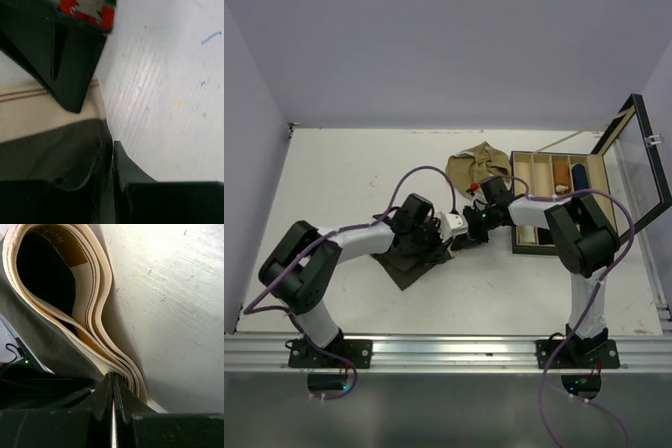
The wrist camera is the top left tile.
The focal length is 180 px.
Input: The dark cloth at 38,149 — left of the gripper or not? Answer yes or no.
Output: yes
